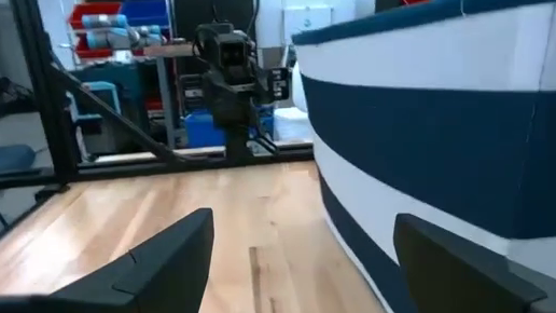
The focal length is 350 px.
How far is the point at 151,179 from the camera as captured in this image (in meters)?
0.715

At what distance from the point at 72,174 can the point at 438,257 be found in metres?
0.794

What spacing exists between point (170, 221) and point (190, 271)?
0.479 meters

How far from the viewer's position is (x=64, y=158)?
708mm

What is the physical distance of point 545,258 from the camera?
155 mm

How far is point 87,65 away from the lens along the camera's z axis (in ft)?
7.971

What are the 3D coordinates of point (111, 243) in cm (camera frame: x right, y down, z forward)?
(-23.4, 12.2, 48.2)

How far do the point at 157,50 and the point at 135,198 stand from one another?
2102 millimetres

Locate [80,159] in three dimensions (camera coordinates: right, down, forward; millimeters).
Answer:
(-430, 6, 749)

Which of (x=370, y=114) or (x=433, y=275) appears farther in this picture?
(x=370, y=114)

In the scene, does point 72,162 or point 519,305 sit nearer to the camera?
point 519,305

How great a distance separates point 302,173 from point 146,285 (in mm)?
643

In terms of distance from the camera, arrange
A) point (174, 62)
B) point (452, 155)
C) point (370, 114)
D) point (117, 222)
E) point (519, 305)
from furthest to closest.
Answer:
point (174, 62) > point (117, 222) > point (370, 114) > point (452, 155) > point (519, 305)

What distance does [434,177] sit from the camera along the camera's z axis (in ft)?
0.613

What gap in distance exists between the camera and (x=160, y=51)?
2472 mm

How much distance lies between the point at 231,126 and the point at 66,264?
0.400 m

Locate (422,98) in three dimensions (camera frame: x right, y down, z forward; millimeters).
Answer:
(75, -30, 182)

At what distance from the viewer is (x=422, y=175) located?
195mm

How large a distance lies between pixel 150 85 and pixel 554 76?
2864mm

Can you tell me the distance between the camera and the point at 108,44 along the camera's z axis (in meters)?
2.467

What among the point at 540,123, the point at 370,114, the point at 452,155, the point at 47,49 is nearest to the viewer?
the point at 540,123

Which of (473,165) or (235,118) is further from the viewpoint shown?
(235,118)

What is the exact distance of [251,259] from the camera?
0.426 metres
